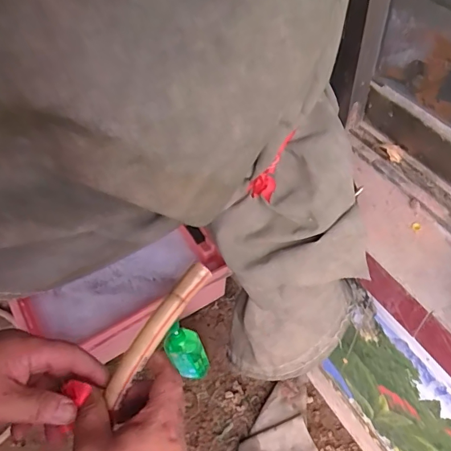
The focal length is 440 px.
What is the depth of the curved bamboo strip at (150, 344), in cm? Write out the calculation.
Opposite edges: (203, 265), (105, 401)
True size ≈ 14.4 cm
Size in pixels = sqrt((203 - 105)^2 + (401 - 265)^2) = 168 px
Distance = focal length * true size / size in pixels = 440 * 14.4 / 168 = 37.7 cm
